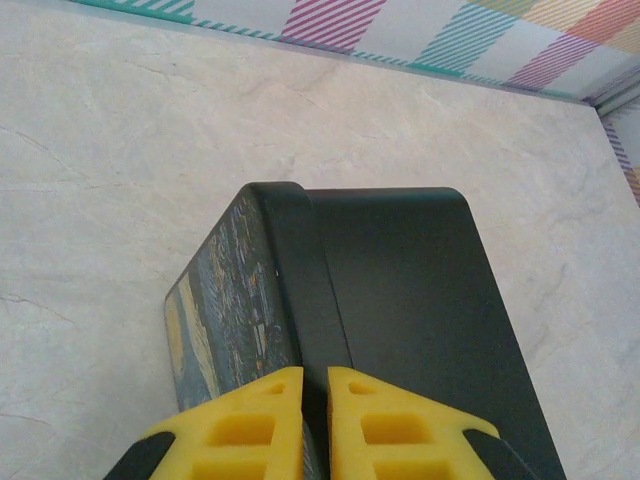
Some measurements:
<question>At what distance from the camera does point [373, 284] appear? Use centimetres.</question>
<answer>about 11cm</answer>
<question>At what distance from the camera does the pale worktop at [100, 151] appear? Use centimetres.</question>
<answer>about 27cm</answer>
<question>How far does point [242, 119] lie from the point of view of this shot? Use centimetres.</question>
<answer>about 33cm</answer>
